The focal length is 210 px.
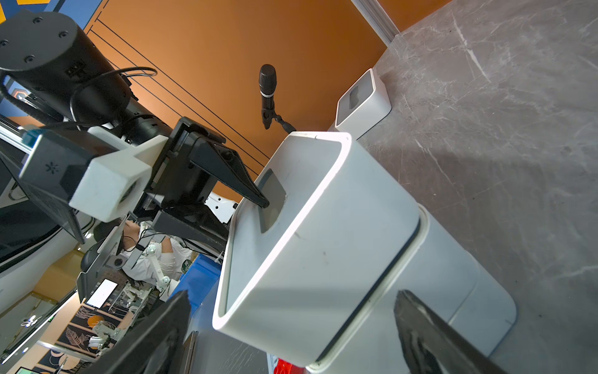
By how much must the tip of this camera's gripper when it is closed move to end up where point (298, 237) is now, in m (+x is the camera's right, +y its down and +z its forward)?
(0.002, -0.026, 0.008)

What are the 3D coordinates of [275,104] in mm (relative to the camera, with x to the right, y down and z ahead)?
(-61, -266, 763)

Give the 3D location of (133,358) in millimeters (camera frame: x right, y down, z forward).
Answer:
(-46, 47, 60)

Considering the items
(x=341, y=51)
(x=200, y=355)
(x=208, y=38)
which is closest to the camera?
(x=200, y=355)

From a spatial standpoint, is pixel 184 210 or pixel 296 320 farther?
pixel 184 210

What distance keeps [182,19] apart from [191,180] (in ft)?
2.270

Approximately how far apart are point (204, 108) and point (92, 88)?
1.945ft

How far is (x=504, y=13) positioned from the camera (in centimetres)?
36.0

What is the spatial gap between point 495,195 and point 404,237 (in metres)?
0.179

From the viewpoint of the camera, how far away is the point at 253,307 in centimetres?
10.8

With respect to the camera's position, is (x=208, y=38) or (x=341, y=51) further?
(x=341, y=51)

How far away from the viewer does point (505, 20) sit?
34.9 cm

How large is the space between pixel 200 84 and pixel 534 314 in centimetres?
83.1

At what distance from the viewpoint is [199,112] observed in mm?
721

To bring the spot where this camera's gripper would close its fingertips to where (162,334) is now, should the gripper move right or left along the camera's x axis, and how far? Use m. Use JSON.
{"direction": "left", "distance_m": 0.045}

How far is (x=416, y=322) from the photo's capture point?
0.264 feet

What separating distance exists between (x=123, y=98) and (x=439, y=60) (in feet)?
1.812

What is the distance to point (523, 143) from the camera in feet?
0.730

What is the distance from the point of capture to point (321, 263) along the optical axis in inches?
4.29

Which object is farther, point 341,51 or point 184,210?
point 341,51

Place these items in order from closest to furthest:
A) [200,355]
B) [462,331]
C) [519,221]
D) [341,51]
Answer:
1. [462,331]
2. [519,221]
3. [200,355]
4. [341,51]

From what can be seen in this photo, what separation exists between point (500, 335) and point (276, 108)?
29.10 inches

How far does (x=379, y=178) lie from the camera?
0.111 meters

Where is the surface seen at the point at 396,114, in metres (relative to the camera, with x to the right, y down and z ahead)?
(0.226, -0.138, 0.457)

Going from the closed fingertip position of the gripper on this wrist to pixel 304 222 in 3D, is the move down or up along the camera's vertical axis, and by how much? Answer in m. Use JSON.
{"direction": "up", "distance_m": 0.032}

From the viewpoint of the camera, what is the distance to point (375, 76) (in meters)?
0.537

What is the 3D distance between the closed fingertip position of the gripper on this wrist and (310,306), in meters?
0.024
